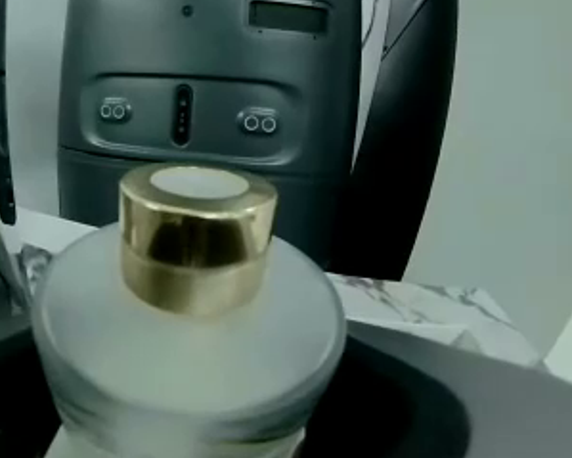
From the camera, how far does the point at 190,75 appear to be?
362 mm

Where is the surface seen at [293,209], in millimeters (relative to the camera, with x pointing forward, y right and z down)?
(465, 12, -29)

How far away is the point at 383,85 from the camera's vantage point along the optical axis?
0.709 m

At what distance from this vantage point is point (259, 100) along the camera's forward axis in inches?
15.47

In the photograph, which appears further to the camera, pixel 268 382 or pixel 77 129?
pixel 77 129

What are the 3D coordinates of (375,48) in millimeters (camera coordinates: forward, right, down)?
(731, 274, -473)

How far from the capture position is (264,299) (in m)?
0.069

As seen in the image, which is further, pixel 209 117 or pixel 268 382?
pixel 209 117

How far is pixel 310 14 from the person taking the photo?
0.360 meters

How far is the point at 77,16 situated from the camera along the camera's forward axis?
0.314m

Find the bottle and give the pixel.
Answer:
[186,353]

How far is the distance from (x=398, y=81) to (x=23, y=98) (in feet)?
2.847

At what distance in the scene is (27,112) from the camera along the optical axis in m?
0.432

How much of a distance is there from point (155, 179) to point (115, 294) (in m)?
0.027

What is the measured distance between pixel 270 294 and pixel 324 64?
417 mm

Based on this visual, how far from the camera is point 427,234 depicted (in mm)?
393

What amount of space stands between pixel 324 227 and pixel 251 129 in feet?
0.659
